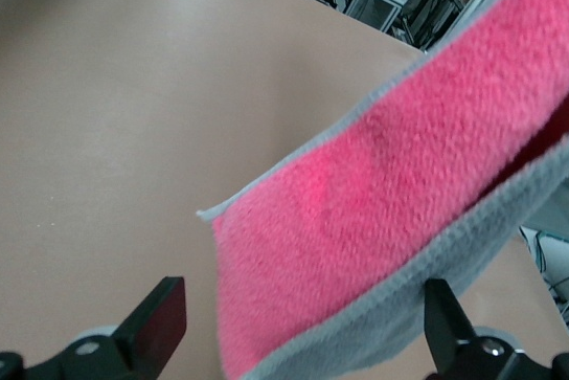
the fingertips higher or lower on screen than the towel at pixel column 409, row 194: lower
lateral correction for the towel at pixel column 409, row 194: right by 3.5 cm
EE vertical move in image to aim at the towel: up
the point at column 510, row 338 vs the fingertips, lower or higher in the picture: lower
